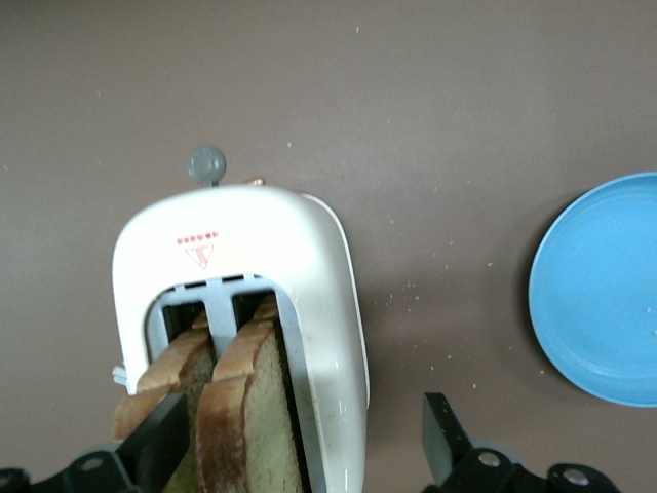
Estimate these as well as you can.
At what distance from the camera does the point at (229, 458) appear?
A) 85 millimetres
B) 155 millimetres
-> B
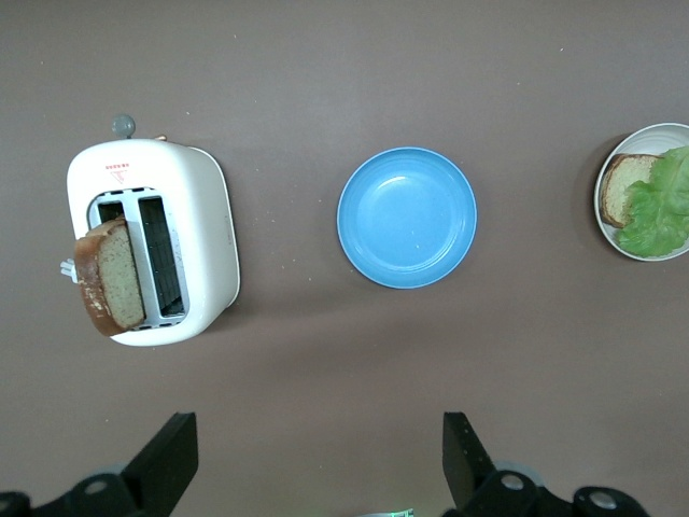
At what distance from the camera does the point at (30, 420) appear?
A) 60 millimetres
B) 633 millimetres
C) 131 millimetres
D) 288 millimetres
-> B
